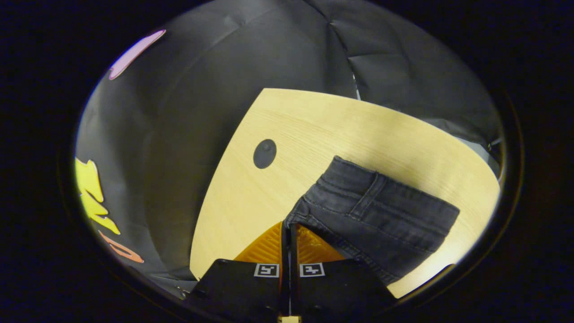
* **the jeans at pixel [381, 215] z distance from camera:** 110 millimetres
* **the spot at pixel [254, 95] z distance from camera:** 330 millimetres
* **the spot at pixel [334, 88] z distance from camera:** 441 millimetres
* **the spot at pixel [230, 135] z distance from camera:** 360 millimetres
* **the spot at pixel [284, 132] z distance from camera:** 246 millimetres
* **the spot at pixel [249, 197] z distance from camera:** 259 millimetres
